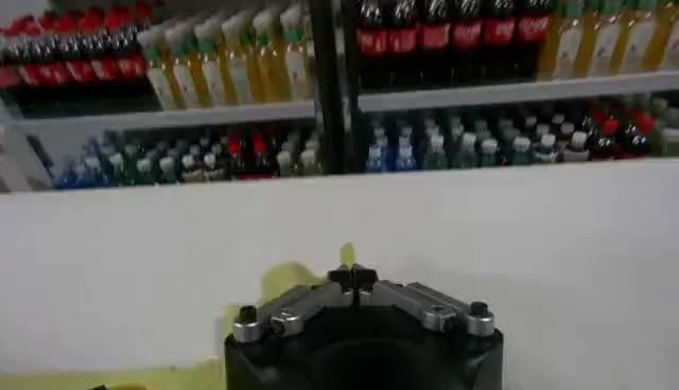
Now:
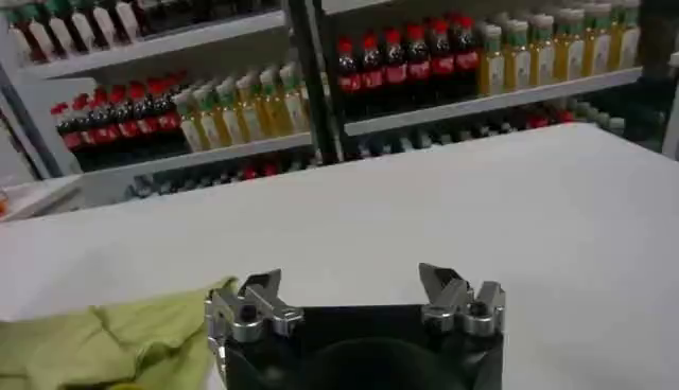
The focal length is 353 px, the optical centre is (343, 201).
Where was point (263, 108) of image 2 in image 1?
[256, 63]
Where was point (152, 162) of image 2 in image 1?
[111, 117]
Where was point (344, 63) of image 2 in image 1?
[367, 13]
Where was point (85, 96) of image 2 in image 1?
[29, 20]
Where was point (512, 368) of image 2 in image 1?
out of view
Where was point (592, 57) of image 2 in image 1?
out of view
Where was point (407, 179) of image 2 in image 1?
[467, 231]
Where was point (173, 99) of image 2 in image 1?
[139, 36]
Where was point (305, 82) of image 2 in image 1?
[312, 33]
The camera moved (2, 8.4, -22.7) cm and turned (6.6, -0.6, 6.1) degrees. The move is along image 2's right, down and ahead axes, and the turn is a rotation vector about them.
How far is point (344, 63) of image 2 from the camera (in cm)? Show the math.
In image 1: (367, 13)
Lens distortion: small
With the camera's turn undone = (367, 13) rotated by (-6.6, 0.6, -6.1) degrees = (352, 61)
Parallax in x = 352 - 344 = 8 px, too small to triangulate
Estimated depth: about 104.4 cm
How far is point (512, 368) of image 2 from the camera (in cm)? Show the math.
In image 1: out of view, so can't triangulate
Estimated depth: about 24.2 cm
